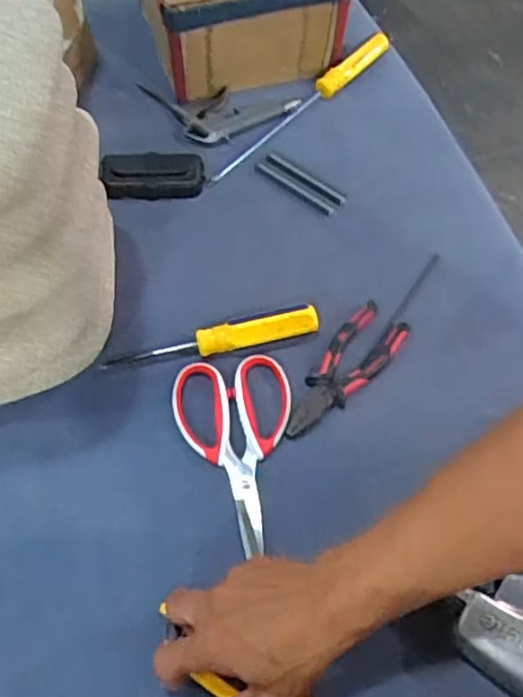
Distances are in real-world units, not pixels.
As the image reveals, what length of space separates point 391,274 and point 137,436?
0.945 ft

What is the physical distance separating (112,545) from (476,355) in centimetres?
36.6

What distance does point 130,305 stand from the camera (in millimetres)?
618

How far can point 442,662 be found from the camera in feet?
1.641

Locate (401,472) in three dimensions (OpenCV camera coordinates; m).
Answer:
(0.118, 0.104, 0.561)

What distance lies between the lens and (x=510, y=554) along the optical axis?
37.0cm

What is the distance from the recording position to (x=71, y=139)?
48.4 cm

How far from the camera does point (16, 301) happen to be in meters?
0.458

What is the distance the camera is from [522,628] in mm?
478

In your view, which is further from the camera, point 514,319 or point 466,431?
point 514,319

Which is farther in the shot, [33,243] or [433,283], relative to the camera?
[433,283]

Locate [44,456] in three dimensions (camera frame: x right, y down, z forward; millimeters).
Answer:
(-187, 92, 569)

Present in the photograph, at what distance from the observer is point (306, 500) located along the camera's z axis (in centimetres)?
55.5

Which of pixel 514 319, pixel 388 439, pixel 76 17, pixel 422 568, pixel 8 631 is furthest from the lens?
pixel 76 17

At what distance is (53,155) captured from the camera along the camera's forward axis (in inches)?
16.86

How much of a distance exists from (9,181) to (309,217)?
38.0cm

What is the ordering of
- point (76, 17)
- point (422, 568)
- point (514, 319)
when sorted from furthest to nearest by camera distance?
point (76, 17) > point (514, 319) > point (422, 568)

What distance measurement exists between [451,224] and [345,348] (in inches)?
8.21

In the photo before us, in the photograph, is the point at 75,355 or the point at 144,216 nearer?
the point at 75,355

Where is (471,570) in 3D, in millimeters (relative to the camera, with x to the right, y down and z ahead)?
(119, 125, 379)

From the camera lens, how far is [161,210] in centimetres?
68.8

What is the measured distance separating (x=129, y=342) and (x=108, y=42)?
424mm

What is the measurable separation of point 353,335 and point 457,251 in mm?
162
